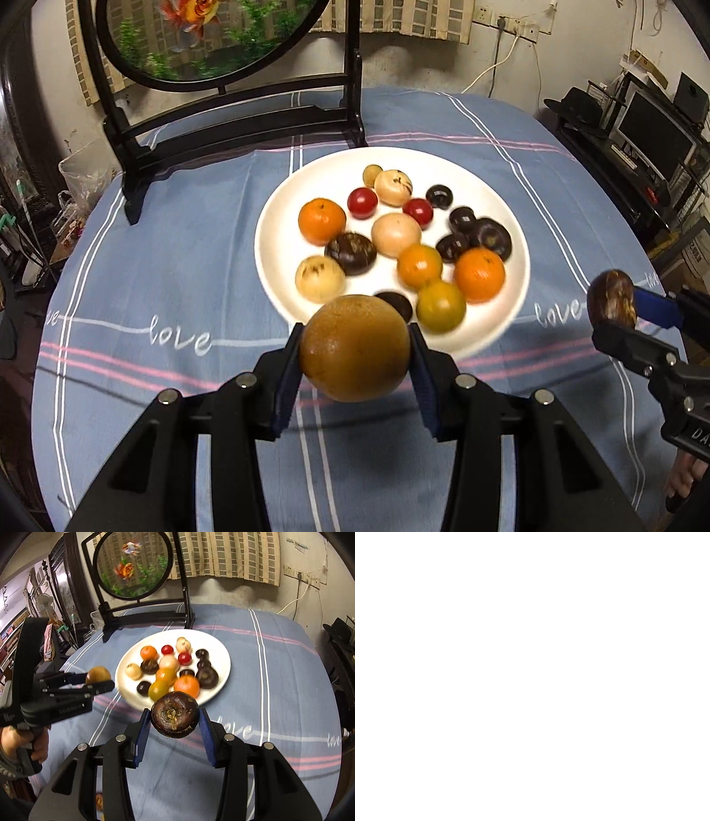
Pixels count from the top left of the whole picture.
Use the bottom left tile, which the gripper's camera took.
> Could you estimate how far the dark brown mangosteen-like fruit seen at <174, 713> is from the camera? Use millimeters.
~107 mm
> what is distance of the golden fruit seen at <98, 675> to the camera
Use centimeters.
~17.7 cm
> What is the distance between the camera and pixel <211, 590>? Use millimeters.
~842 mm
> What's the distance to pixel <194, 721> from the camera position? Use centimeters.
~10.8 cm
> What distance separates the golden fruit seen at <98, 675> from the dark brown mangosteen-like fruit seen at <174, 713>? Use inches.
~5.4 in
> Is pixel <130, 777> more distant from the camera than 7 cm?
Yes
